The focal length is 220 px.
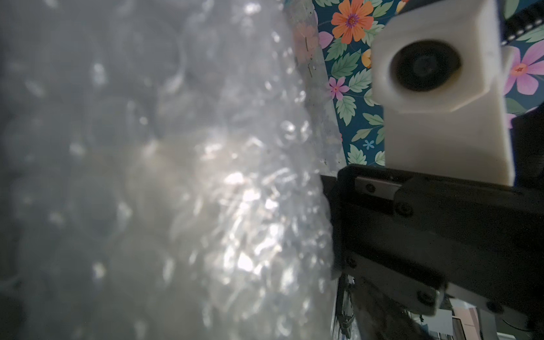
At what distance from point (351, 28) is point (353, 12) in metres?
0.03

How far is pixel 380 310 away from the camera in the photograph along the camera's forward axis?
0.08m

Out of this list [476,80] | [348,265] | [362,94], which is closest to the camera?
[476,80]

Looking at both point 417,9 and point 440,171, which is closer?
point 417,9

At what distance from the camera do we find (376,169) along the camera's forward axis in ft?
0.45

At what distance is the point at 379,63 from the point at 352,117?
495 millimetres

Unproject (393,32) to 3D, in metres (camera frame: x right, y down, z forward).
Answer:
(0.044, -0.047, 0.083)

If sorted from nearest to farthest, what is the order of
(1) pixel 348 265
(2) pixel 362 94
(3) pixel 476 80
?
(3) pixel 476 80 < (1) pixel 348 265 < (2) pixel 362 94

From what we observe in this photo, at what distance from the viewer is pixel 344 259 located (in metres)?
0.14

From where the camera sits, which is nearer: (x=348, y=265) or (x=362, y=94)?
(x=348, y=265)

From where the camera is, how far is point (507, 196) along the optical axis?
0.312 feet

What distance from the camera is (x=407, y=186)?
11.7 centimetres

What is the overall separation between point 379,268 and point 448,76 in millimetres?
95

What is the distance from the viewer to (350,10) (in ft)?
1.54

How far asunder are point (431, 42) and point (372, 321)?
0.301 feet

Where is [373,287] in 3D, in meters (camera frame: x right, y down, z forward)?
(0.036, 0.040, 0.084)

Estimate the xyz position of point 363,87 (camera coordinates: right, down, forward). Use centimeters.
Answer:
(20.7, -17.8, 52.1)

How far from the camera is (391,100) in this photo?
9.2 cm

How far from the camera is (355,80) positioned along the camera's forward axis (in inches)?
20.44

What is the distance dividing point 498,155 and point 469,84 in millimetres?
43

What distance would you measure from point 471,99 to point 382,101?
27mm

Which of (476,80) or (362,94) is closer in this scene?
(476,80)

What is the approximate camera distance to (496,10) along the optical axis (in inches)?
2.93
